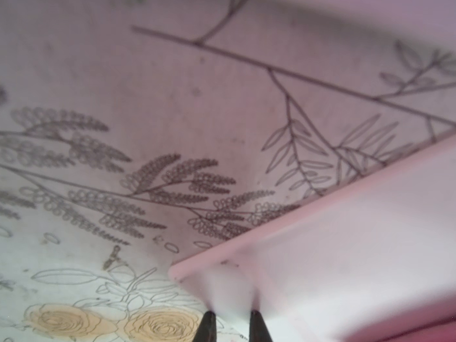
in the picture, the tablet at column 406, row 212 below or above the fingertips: above
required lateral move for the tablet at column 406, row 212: right
